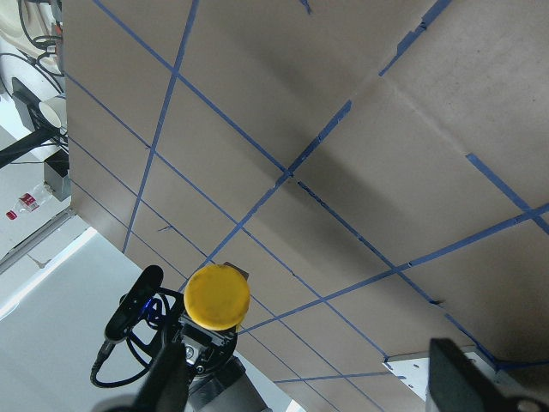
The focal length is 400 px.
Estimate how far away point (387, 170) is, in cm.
53.3
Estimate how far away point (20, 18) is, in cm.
86.6
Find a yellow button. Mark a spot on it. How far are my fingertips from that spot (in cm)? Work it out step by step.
Where the fingertips would meet: at (305, 349), depth ≈ 16.0 cm
Yellow button: at (216, 296), depth ≈ 32.4 cm
Forward = object depth − fingertip depth = 32.4 − 16.0 = 16.4 cm
Right of the fingertips ≈ -6.0 cm
Down from the fingertips ≈ 1.6 cm
Total distance = √(forward² + right² + down²) = √(16.4² + (-6.0)² + 1.6²) = 17.5 cm
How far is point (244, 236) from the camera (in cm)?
86.3
